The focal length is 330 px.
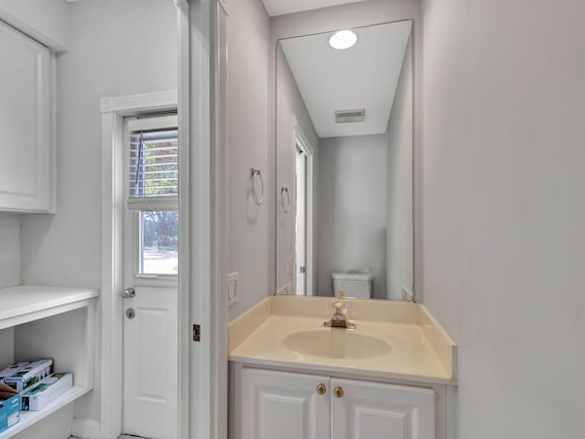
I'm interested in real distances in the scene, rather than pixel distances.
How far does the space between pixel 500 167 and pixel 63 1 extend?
8.68ft

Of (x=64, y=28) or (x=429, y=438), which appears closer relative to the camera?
(x=429, y=438)

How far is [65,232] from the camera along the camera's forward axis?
207 cm

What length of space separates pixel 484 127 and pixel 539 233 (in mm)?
328

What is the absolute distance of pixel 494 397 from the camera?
0.71 meters

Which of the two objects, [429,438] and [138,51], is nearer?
[429,438]

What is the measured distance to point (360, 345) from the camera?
1449mm

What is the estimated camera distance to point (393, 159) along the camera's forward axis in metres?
1.68

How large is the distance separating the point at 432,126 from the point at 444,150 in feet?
0.79

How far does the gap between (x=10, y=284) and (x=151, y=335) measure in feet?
3.15

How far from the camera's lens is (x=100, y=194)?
2022mm

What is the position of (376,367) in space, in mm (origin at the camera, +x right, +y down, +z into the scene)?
(279, 493, 1099)

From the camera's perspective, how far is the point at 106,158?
200 centimetres

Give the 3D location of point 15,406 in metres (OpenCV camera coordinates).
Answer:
(-1.39, 0.94, 1.61)

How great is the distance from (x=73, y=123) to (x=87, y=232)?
0.71 meters

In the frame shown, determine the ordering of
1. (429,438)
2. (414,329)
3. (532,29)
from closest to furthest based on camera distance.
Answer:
(532,29)
(429,438)
(414,329)

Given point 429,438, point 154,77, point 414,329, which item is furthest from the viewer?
point 154,77

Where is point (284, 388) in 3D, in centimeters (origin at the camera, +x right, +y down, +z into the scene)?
(-3, 59, 115)

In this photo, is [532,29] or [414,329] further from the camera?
[414,329]

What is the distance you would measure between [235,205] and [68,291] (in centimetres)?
139

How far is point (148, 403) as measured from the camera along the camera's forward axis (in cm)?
202

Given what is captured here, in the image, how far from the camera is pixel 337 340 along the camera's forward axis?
58.4 inches

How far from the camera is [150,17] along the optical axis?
1.97 metres
